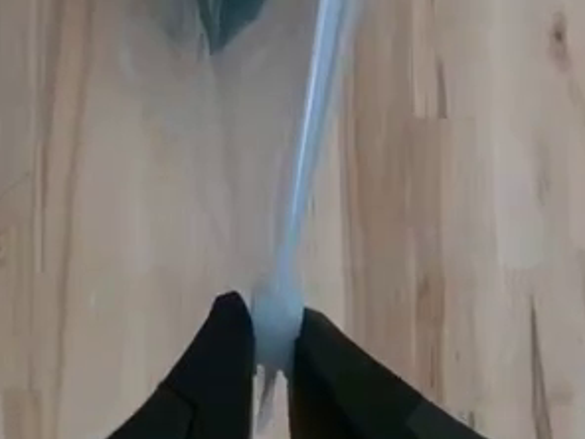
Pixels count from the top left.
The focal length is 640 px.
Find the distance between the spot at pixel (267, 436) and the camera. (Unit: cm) 28.7
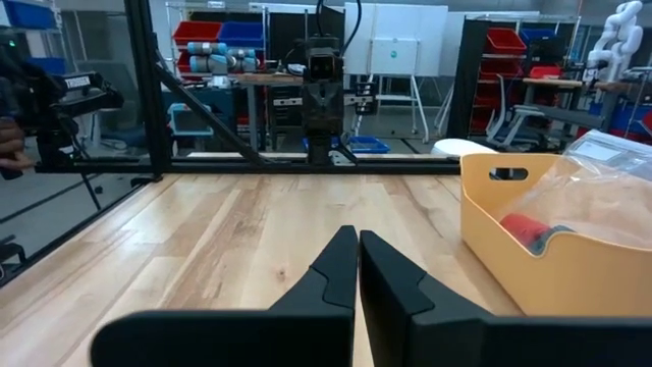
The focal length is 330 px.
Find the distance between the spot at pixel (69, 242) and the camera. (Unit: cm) 45.5
